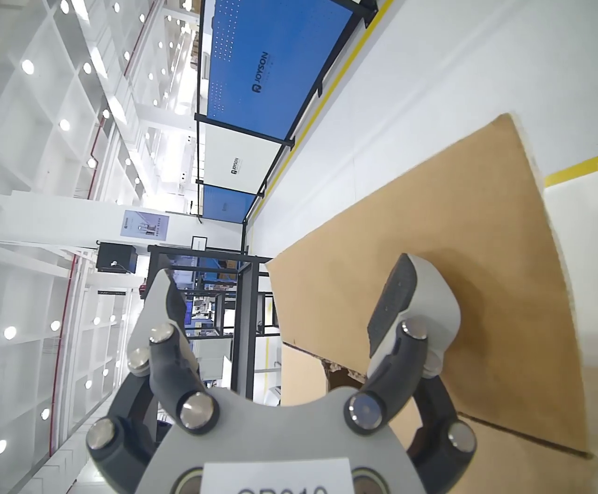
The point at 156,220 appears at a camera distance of 3.62 metres.
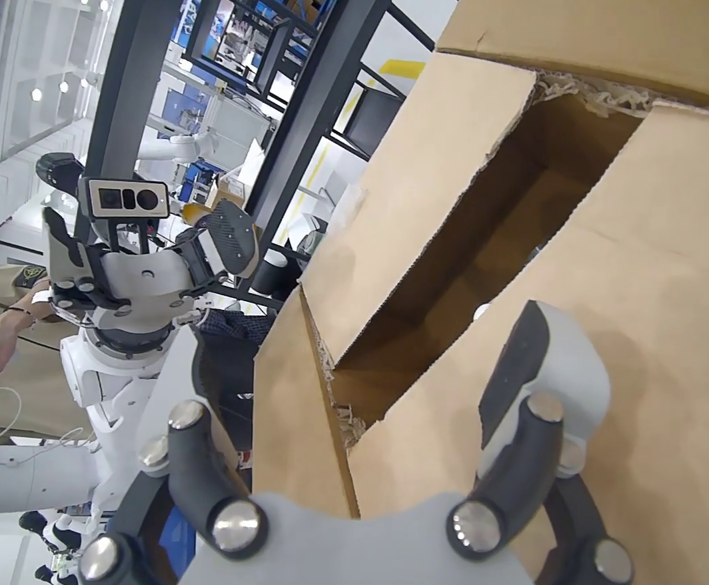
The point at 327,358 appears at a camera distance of 0.26 metres.
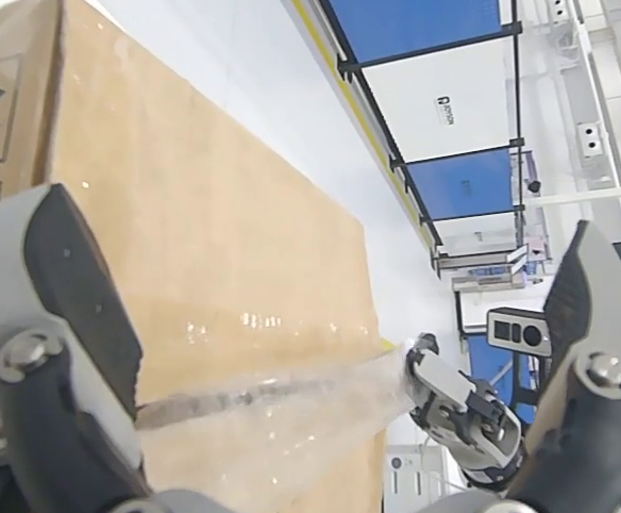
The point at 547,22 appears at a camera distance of 6.31 metres.
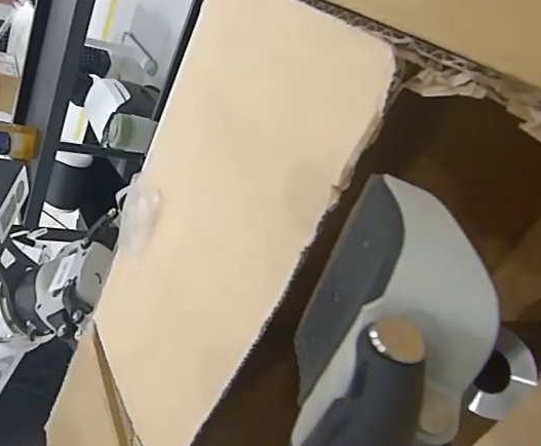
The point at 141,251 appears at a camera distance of 0.28 metres.
